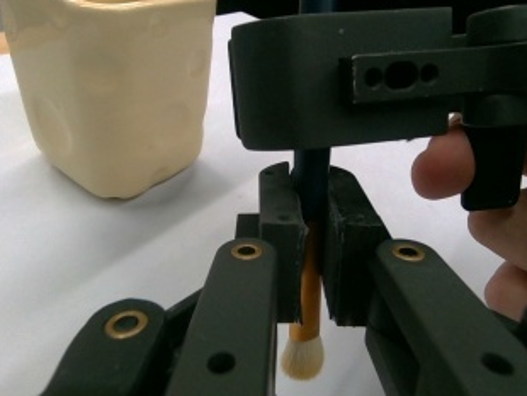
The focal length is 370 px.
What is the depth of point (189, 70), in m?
0.196
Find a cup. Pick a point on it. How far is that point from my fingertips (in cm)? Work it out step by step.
Where the fingertips would meet: at (299, 198), depth ≈ 11.2 cm
Cup: at (109, 45), depth ≈ 15.3 cm
Ahead = object depth − fingertip depth = 15.3 − 11.2 = 4.1 cm
Right of the fingertips ≈ -7.5 cm
Down from the fingertips ≈ -6.3 cm
Distance = √(ahead² + right² + down²) = √(4.1² + (-7.5)² + (-6.3)²) = 10.6 cm
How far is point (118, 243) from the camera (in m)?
0.198
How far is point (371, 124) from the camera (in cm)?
8.0
